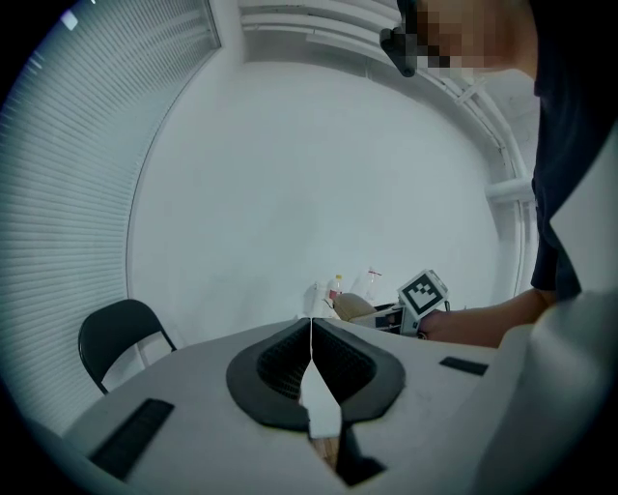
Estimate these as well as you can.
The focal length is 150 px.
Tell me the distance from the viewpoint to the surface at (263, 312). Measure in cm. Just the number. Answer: 74
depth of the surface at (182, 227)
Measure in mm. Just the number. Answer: 674
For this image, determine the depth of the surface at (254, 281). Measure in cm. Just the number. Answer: 73
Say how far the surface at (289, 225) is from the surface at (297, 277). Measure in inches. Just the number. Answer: 11
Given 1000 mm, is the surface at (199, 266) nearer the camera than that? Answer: yes
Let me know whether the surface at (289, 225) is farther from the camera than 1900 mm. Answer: no
